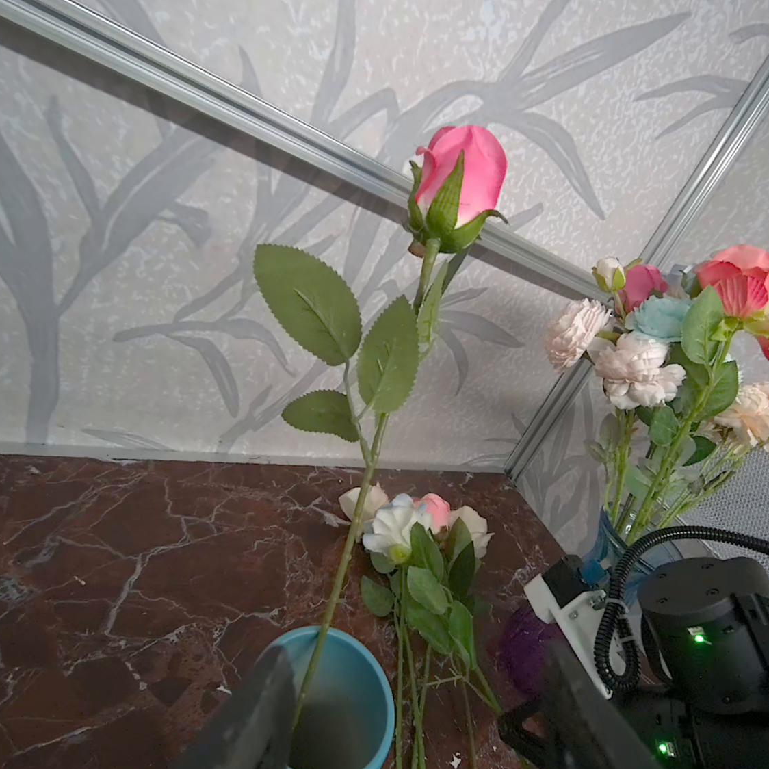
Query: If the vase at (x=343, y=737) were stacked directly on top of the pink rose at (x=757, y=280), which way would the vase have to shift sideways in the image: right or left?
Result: Right.
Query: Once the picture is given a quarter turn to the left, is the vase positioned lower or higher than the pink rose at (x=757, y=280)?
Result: Lower.
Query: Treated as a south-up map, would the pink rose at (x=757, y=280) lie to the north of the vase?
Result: No.
